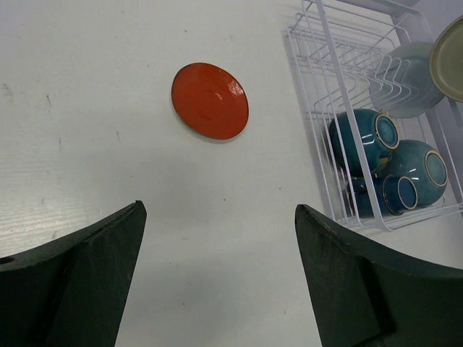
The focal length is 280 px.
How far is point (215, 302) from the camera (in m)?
0.355
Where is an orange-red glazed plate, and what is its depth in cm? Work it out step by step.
Position in the image: (210, 100)
Opposite edges: (173, 82), (247, 119)
Size in pixels = √((247 - 173)² + (119 - 82)²) = 83 px
True size ≈ 12.0 cm
Distance from the camera = focal length × true size / size in pixels = 280 × 12.0 / 83 = 40.5 cm
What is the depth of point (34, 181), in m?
0.302
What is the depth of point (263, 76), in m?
0.489
